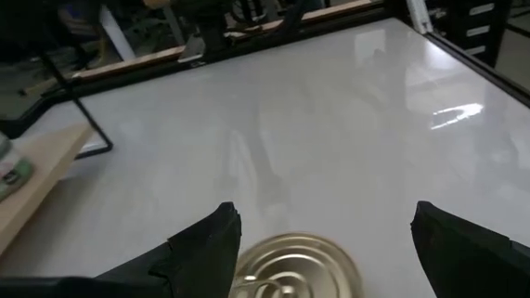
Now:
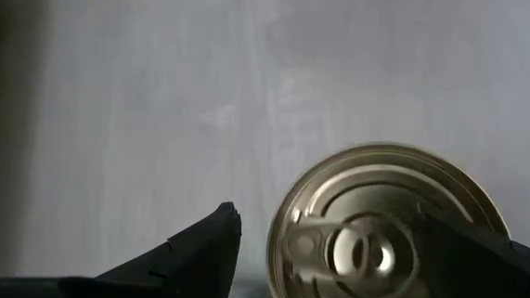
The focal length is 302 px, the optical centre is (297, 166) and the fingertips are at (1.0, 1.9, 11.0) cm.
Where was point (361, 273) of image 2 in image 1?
out of view
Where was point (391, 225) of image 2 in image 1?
[297, 281]
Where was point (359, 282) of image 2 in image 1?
out of view
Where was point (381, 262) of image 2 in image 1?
out of view
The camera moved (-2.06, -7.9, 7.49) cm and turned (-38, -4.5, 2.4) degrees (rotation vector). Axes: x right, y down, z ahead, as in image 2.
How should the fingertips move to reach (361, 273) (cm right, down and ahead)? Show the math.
Same point in image 1: out of view, so can't triangulate
Depth by eye ~ 10.9 cm
Right of the camera = (x - centre x) * depth / focal length = (361 - 297) * 10.9 / 302 = 2.3 cm
Down from the camera = (y - centre y) * depth / focal length = (273 - 166) * 10.9 / 302 = 3.9 cm
Offset = (right, down, depth) - fingertips = (2.3, 3.9, 10.9) - (1.0, 1.9, 11.0) = (1.3, 2.0, -0.1) cm
Between the fingers? no
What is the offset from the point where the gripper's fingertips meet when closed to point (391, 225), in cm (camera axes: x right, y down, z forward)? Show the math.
Same point in image 1: (297, 281)
Lens distortion: small
Corrected for the turn = (297, 281) rotated by (38, 4.5, -2.4) degrees = (322, 72)
Shift in y = 72 - 225 = -153 px
Pixels from centre = 72 - 166 = -94 px
Depth = (focal length * move down - pixels from centre * move ahead) / shift = (302 * (-7.9) - (-94) * 7.49) / (-153) = (-2385.8 - (-704.06)) / (-153) = -1681.74 / (-153) = 11.0 cm
Right of the camera = (x - centre x) * depth / focal length = (391 - 297) * 11.0 / 302 = 3.4 cm
Down from the camera = (y - centre y) * depth / focal length = (225 - 166) * 11.0 / 302 = 2.1 cm
Offset = (right, down, depth) - fingertips = (3.4, 2.1, 11.0) - (1.0, 1.9, 11.0) = (2.4, 0.2, 0.0) cm
Between the fingers? maybe
